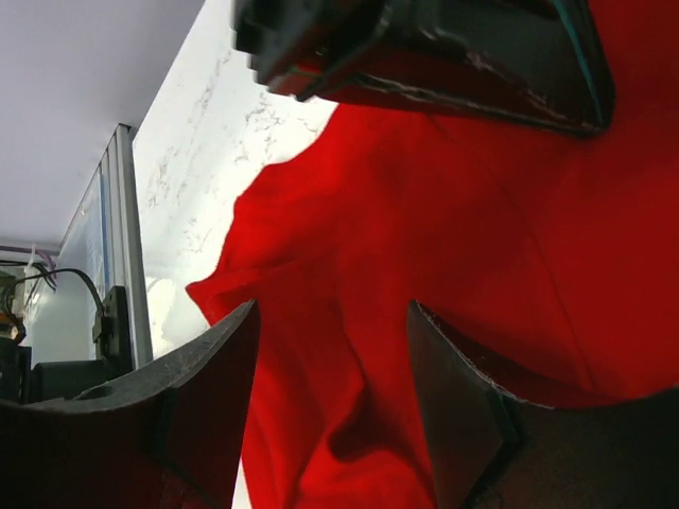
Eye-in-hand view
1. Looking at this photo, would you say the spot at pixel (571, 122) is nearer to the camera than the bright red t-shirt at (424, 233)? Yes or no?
Yes
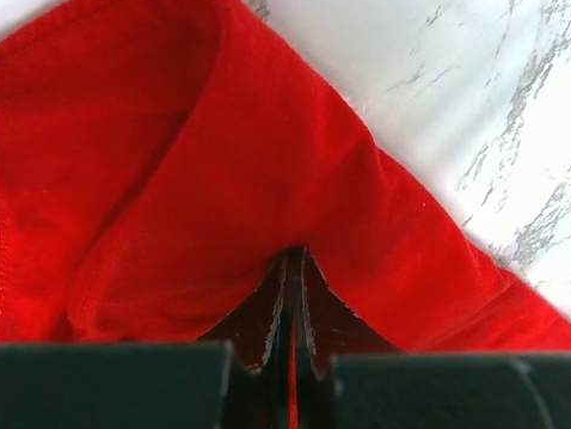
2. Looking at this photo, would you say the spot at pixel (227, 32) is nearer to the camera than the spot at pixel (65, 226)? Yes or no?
Yes
